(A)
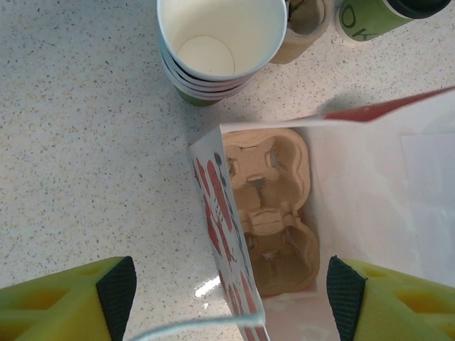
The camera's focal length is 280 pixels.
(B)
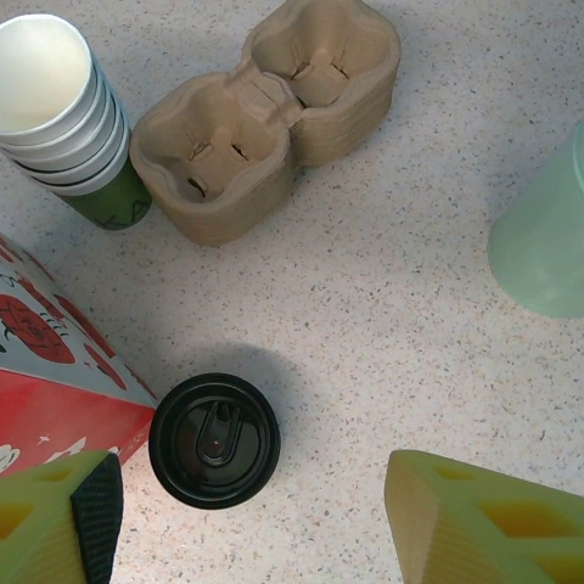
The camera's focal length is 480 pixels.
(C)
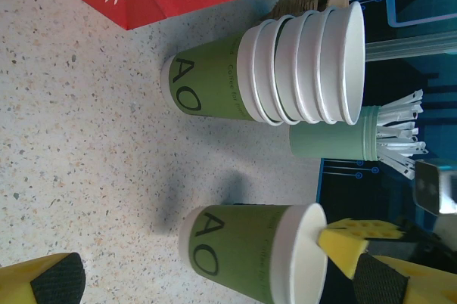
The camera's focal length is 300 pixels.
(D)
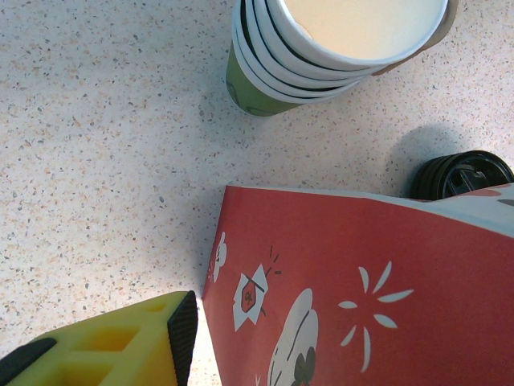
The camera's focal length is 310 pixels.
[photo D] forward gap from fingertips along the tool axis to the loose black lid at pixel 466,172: 21.9 centimeters
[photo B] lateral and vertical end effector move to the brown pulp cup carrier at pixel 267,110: 1.4 centimeters to the right and 4.2 centimeters up
